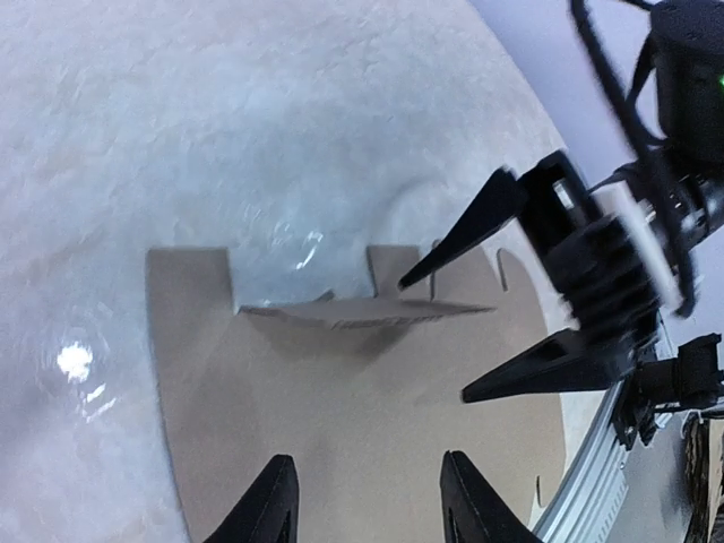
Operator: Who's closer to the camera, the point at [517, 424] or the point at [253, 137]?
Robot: the point at [253, 137]
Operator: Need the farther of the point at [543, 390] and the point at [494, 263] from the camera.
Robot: the point at [494, 263]
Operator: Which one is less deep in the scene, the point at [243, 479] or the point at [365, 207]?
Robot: the point at [243, 479]
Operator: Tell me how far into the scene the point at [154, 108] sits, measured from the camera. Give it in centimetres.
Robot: ~21.5 cm
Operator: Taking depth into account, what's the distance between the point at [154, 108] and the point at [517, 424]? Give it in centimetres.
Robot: ~36.6 cm
